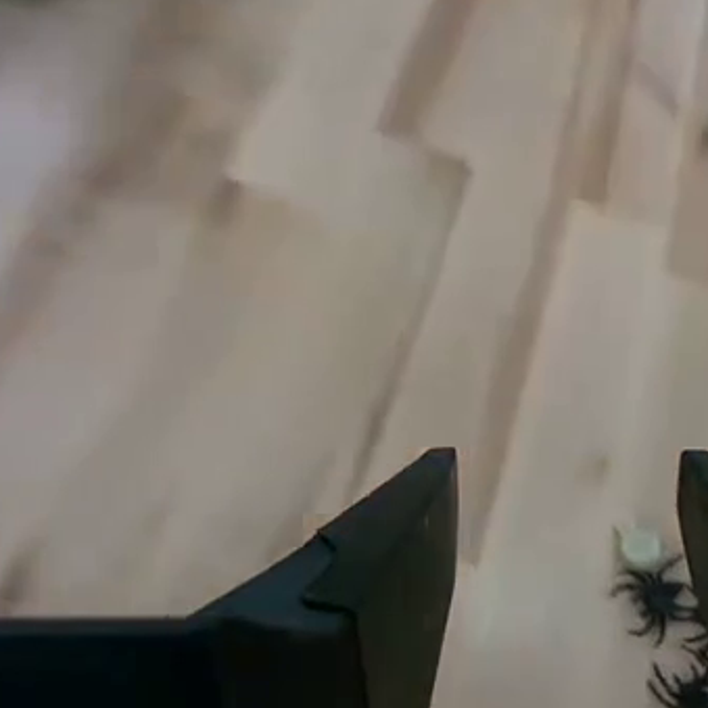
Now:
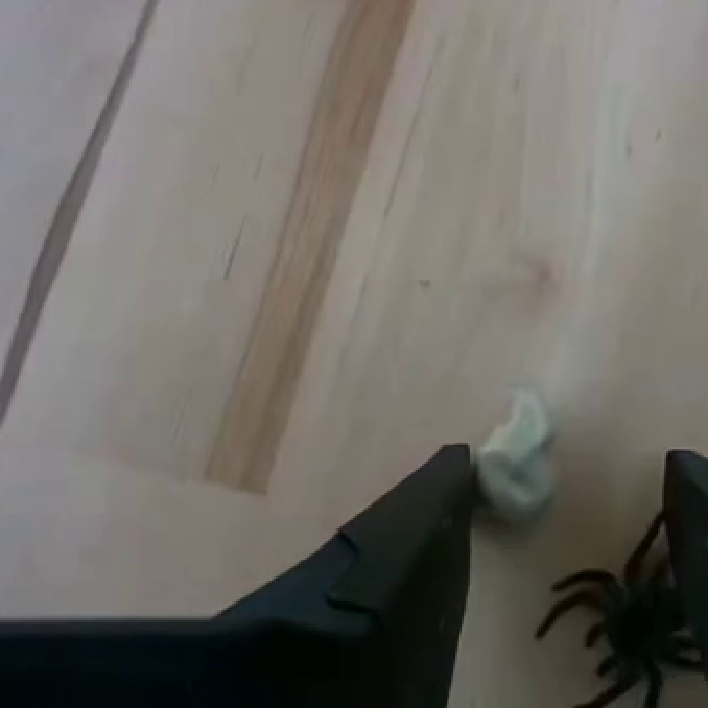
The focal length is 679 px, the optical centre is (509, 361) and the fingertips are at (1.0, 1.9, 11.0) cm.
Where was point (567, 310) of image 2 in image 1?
[615, 480]
